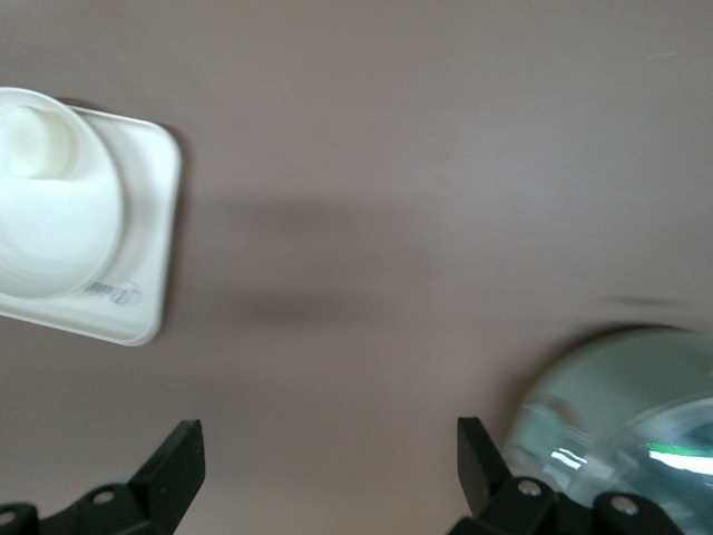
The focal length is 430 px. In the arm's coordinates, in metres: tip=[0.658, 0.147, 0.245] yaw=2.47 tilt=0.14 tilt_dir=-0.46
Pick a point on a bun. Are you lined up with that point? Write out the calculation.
Bun: pixel (35, 138)
Where the gripper would land: (380, 294)
Error right in the image: about -0.331 m
Error up in the image: about 0.150 m
Image right, in the arm's axes = (cos(yaw), sin(yaw)) = (cos(2.47), sin(2.47)) = (-0.783, 0.622)
Image up, in the arm's axes = (-sin(yaw), cos(yaw)) = (-0.622, -0.783)
Move = error right * image right + error up * image up = -0.331 * (-0.783, 0.622) + 0.150 * (-0.622, -0.783) = (0.166, -0.323) m
Target = tip + move = (0.658, 0.147) + (0.166, -0.323) = (0.824, -0.176) m
Length of the move = sqrt(0.166^2 + (-0.323)^2) = 0.363 m
Lined up (within 0.02 m)? 0.363 >= 0.02, so no
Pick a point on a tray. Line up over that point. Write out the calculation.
Tray: pixel (138, 244)
Where the gripper would land: (380, 294)
Error right in the image: about -0.237 m
Error up in the image: about 0.048 m
Image right, in the arm's axes = (cos(yaw), sin(yaw)) = (cos(2.47), sin(2.47)) = (-0.783, 0.622)
Image up, in the arm's axes = (-sin(yaw), cos(yaw)) = (-0.622, -0.783)
Move = error right * image right + error up * image up = -0.237 * (-0.783, 0.622) + 0.048 * (-0.622, -0.783) = (0.156, -0.185) m
Target = tip + move = (0.658, 0.147) + (0.156, -0.185) = (0.814, -0.038) m
Length of the move = sqrt(0.156^2 + (-0.185)^2) = 0.242 m
Lined up before moving (within 0.02 m)? 0.242 >= 0.02, so no
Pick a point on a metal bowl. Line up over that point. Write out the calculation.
Metal bowl: pixel (624, 411)
Where the gripper would land: (380, 294)
Error right in the image: about 0.174 m
Error up in the image: about -0.057 m
Image right, in the arm's axes = (cos(yaw), sin(yaw)) = (cos(2.47), sin(2.47)) = (-0.783, 0.622)
Image up, in the arm's axes = (-sin(yaw), cos(yaw)) = (-0.622, -0.783)
Move = error right * image right + error up * image up = 0.174 * (-0.783, 0.622) + (-0.057) * (-0.622, -0.783) = (-0.101, 0.153) m
Target = tip + move = (0.658, 0.147) + (-0.101, 0.153) = (0.557, 0.300) m
Length of the move = sqrt((-0.101)^2 + 0.153^2) = 0.183 m
Lined up before moving (within 0.02 m)? 0.183 >= 0.02, so no
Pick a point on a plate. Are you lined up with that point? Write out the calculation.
Plate: pixel (55, 202)
Where the gripper would land: (380, 294)
Error right in the image: about -0.322 m
Error up in the image: about 0.089 m
Image right, in the arm's axes = (cos(yaw), sin(yaw)) = (cos(2.47), sin(2.47)) = (-0.783, 0.622)
Image up, in the arm's axes = (-sin(yaw), cos(yaw)) = (-0.622, -0.783)
Move = error right * image right + error up * image up = -0.322 * (-0.783, 0.622) + 0.089 * (-0.622, -0.783) = (0.197, -0.270) m
Target = tip + move = (0.658, 0.147) + (0.197, -0.270) = (0.855, -0.123) m
Length of the move = sqrt(0.197^2 + (-0.270)^2) = 0.334 m
Lined up (within 0.02 m)? 0.334 >= 0.02, so no
